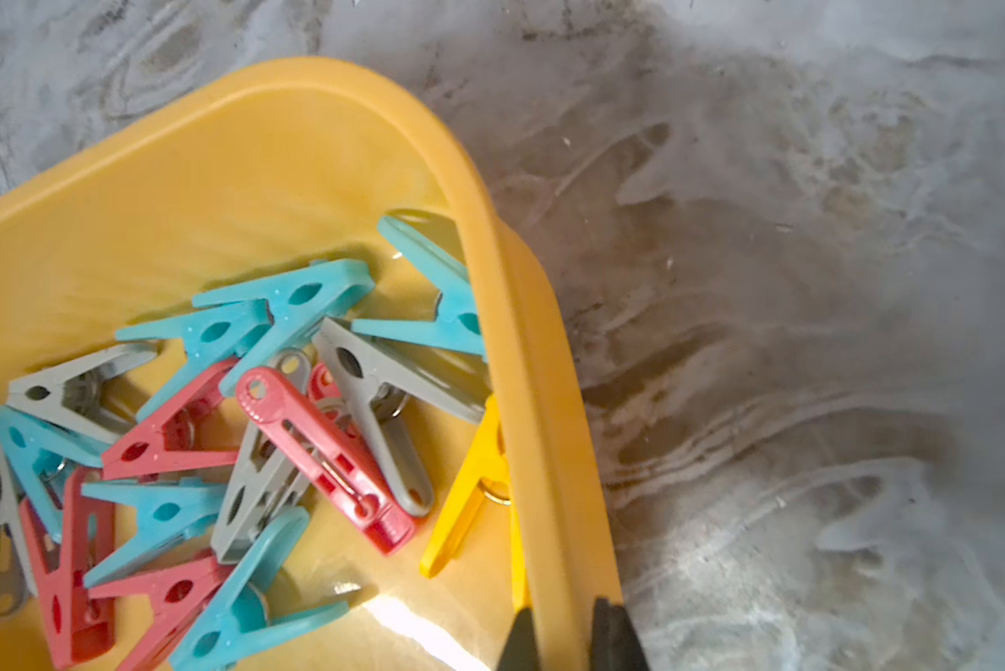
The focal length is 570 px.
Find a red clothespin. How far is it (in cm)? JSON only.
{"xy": [335, 461], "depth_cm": 14.3}
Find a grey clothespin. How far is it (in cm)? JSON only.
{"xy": [379, 376], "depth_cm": 14.7}
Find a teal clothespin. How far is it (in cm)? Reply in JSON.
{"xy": [447, 331], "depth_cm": 14.3}
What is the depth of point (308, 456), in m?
0.144
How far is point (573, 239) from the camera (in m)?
0.152
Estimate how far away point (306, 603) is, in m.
0.165
